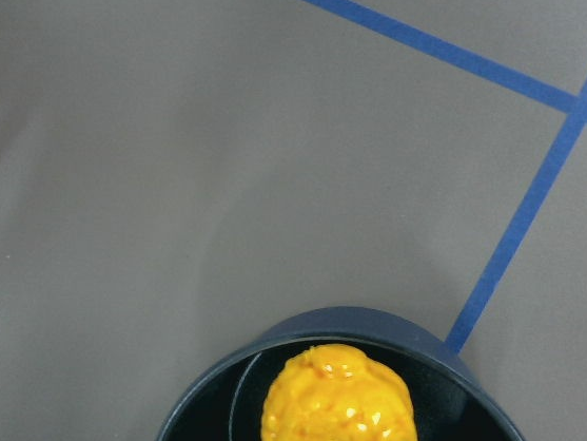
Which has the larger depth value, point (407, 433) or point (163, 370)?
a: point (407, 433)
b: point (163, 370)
b: point (163, 370)
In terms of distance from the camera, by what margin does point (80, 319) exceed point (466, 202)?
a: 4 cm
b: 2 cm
a: 4 cm
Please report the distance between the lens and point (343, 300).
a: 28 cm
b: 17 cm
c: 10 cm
a: 28 cm
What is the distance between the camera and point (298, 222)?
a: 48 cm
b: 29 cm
b: 29 cm
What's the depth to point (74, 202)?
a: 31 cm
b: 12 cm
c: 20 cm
a: 31 cm
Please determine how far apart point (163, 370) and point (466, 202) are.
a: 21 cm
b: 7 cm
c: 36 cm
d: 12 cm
a: 21 cm
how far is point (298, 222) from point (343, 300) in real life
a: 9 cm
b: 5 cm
b: 5 cm
